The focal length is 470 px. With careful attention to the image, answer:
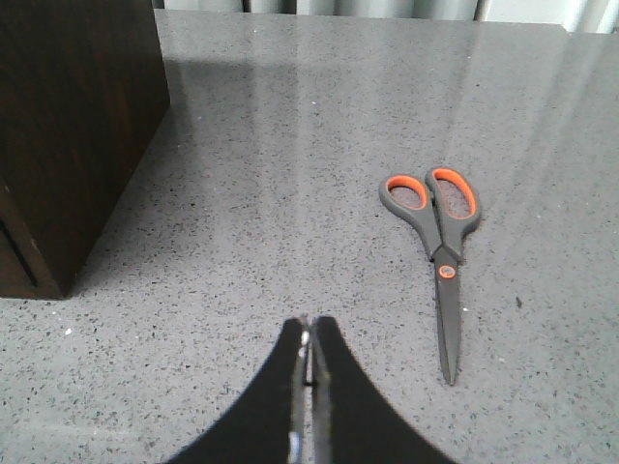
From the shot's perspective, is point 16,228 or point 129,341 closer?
point 16,228

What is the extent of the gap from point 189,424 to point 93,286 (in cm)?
12.1

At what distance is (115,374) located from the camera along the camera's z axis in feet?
0.89

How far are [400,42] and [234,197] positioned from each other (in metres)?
0.36

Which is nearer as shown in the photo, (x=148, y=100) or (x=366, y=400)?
(x=366, y=400)

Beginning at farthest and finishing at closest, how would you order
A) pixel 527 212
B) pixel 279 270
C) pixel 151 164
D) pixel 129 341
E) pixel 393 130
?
pixel 393 130, pixel 151 164, pixel 527 212, pixel 279 270, pixel 129 341

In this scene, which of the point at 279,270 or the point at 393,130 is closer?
the point at 279,270

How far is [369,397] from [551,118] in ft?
1.62

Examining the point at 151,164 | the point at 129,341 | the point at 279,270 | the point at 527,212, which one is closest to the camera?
the point at 129,341

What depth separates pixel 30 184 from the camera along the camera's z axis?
0.26m

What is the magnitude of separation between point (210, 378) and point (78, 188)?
0.501ft

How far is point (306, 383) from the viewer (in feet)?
0.31

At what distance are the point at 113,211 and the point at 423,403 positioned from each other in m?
0.26

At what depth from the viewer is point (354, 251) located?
34.7 cm

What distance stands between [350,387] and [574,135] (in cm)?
47.4

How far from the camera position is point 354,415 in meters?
0.07

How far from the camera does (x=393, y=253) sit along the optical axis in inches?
13.69

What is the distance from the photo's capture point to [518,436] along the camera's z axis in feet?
0.83

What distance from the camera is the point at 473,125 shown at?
47.9cm

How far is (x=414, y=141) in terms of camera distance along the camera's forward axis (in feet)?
1.49

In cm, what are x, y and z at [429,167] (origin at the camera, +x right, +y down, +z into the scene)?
(10.5, -4.8, 42.5)

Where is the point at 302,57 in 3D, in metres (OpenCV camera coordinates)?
(-0.013, -0.200, 0.578)

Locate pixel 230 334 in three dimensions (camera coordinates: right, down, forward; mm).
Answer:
(-51, 70, 293)
